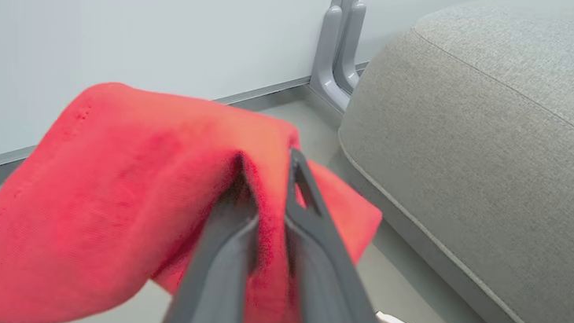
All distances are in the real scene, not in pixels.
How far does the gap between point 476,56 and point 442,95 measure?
0.06 metres

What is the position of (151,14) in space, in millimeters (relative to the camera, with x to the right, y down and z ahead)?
(-193, -210, 528)

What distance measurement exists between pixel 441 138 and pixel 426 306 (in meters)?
0.23

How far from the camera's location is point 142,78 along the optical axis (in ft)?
1.94

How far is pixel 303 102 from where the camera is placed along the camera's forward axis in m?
0.83

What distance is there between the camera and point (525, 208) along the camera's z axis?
403 mm

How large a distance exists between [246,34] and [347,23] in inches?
8.93

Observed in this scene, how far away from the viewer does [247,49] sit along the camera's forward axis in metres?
0.68

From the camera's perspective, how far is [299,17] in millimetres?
695

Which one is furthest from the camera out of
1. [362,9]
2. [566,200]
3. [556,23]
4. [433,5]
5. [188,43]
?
[433,5]

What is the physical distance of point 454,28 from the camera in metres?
0.48

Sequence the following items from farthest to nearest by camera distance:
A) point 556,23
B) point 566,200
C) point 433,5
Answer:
point 433,5, point 556,23, point 566,200

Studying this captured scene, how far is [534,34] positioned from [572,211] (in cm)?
22.4

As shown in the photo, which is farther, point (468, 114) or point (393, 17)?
point (393, 17)

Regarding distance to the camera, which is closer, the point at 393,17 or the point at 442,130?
the point at 442,130

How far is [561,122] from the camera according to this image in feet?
1.27

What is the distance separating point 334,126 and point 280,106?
0.392 ft

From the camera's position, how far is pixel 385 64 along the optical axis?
0.52 metres

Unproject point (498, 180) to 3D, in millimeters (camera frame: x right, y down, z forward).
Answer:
(220, 19, 419)

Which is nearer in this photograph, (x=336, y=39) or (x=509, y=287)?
(x=509, y=287)

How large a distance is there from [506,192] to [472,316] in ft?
0.69

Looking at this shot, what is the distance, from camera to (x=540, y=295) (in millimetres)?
410

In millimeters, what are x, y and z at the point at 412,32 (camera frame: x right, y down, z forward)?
(162, -167, 502)
